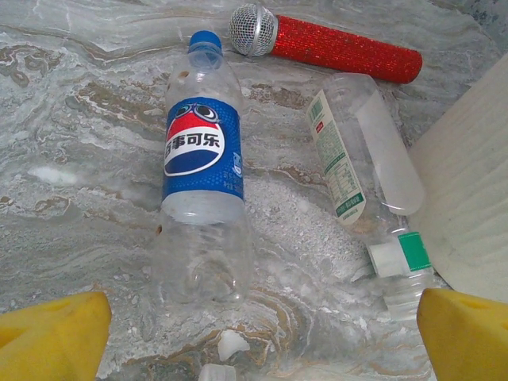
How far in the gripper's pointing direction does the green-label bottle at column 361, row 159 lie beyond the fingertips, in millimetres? 164
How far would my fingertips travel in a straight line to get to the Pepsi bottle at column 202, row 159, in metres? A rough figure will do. 0.13
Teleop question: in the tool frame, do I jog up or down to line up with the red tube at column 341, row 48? up
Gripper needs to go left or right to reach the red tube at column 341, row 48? right
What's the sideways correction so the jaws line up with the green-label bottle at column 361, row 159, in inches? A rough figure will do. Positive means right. +3
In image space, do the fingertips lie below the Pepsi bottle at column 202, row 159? yes
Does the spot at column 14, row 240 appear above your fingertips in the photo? yes
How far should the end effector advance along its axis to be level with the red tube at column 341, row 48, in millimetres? 308
